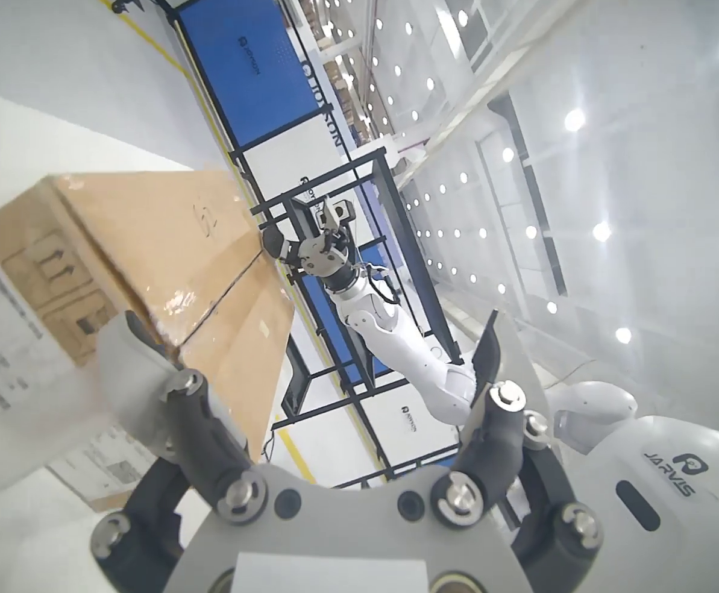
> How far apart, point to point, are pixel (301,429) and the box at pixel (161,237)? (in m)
2.18 meters
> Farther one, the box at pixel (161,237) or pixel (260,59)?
Pixel (260,59)
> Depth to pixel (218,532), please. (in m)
0.05 meters
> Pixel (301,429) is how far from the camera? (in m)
2.11 meters
